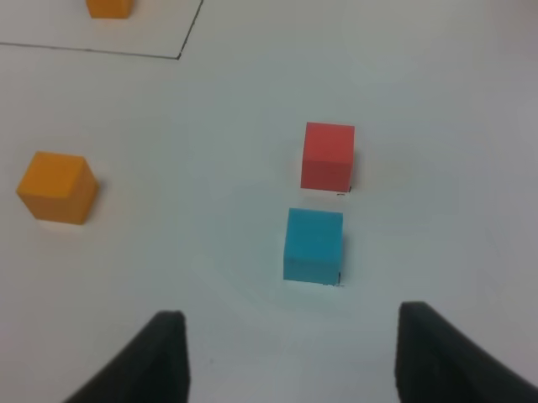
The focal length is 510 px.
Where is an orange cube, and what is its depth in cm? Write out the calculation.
Position in the image: (59, 186)
Endpoints: (20, 182), (97, 192)
Span in pixels = √((97 - 20)² + (192 - 182)²) = 78 px
Actual span ≈ 6.0 cm
Distance from the camera = focal length × actual span / span in pixels = 510 × 6.0 / 78 = 39.2 cm
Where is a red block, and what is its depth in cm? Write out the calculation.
Position in the image: (328, 153)
Endpoints: (325, 189), (331, 124)
Span in pixels = √((331 - 325)² + (189 - 124)²) = 65 px
Actual span ≈ 5.5 cm
Distance from the camera = focal length × actual span / span in pixels = 510 × 5.5 / 65 = 43.2 cm
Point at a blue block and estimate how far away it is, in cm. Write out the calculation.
Position in the image: (314, 235)
Endpoints: (310, 281), (317, 210)
Span in pixels = √((317 - 310)² + (281 - 210)²) = 71 px
Actual span ≈ 5.5 cm
Distance from the camera = focal length × actual span / span in pixels = 510 × 5.5 / 71 = 39.5 cm
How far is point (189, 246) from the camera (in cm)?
41.1
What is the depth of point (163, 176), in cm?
45.0
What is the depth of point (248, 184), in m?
0.446
